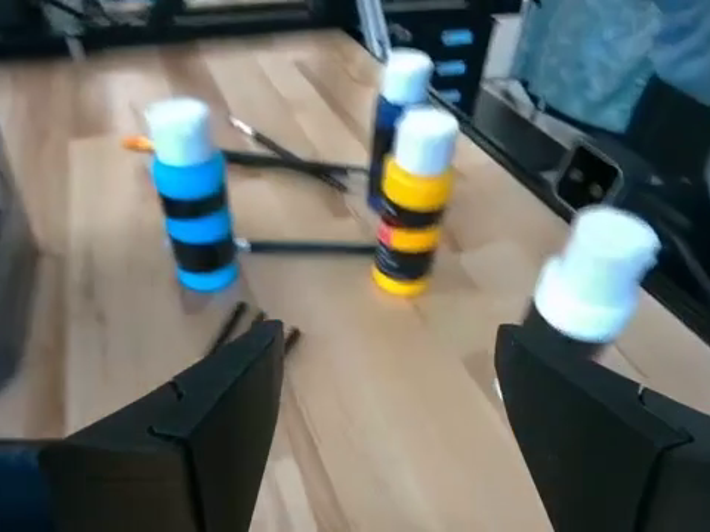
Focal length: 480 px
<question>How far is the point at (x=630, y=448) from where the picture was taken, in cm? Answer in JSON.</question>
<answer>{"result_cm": 6.3}</answer>
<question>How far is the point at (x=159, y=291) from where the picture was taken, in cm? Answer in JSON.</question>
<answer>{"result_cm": 25.7}</answer>
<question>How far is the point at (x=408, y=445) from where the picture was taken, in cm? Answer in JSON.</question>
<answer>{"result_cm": 19.6}</answer>
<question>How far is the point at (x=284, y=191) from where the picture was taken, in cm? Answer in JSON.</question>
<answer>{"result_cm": 33.5}</answer>
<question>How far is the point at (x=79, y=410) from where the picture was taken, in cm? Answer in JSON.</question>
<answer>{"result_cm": 20.0}</answer>
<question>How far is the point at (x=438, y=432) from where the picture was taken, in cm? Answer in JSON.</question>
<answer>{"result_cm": 20.2}</answer>
